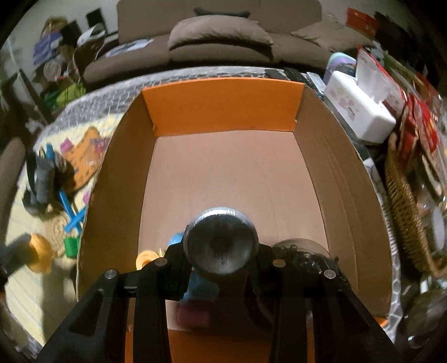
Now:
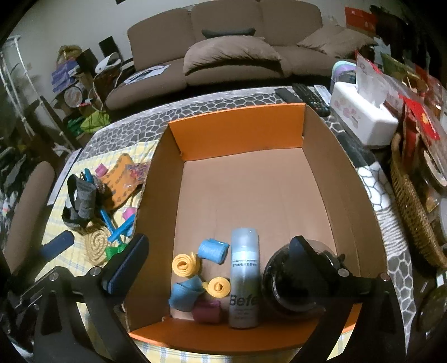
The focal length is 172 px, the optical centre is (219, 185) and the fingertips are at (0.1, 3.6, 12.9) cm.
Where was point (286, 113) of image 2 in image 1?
[280, 90]
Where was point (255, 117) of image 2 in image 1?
[243, 91]
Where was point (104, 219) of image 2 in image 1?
[63, 203]
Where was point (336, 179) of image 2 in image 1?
[335, 171]
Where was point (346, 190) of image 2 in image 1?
[348, 184]
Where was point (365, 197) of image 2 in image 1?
[371, 194]
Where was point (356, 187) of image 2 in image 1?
[360, 181]
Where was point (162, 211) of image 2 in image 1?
[124, 196]
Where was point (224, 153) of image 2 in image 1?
[204, 130]
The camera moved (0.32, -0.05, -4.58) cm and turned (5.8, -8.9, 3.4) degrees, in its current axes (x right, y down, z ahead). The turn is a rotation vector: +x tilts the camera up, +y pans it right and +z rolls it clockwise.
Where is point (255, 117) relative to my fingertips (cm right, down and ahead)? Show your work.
In image 1: (243, 91)
Lens distortion: too large to triangulate
Estimated depth ≈ 25.8 cm
Right of the camera ≈ 5.9 cm
Down from the camera ≈ -11.1 cm
Offset = (right, down, depth) - fingertips = (5.9, -11.1, 25.8) - (0.1, 3.6, 12.9) = (5.8, -14.7, 12.9) cm
Between the fingers? no
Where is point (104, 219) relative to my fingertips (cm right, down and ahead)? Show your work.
In image 1: (63, 203)
Lens distortion: too large to triangulate
Estimated depth ≈ 26.6 cm
Right of the camera ≈ -21.5 cm
Down from the camera ≈ 6.4 cm
Offset = (right, down, depth) - fingertips = (-21.5, 6.4, 26.6) - (0.1, 3.6, 12.9) = (-21.6, 2.8, 13.7) cm
Between the fingers? no
